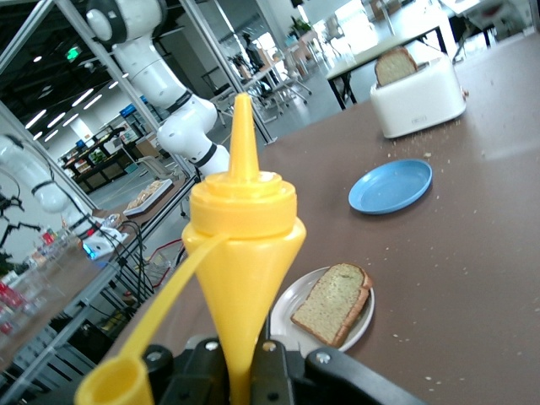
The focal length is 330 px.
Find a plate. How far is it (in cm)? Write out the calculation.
Location: (392, 186)
Edges: (352, 206), (430, 167)
Span in pixels = sqrt((430 - 352)**2 + (206 - 167)**2) = 87 px
Actual span ~ 19.2 cm
Distance from the camera = focal length * actual span / span in pixels = 330 * 19.2 / 87 = 72.8 cm
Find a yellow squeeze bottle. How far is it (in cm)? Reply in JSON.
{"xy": [246, 204], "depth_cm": 10.6}
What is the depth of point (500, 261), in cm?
48.7
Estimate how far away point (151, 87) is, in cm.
92.2
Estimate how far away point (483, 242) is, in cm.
53.1
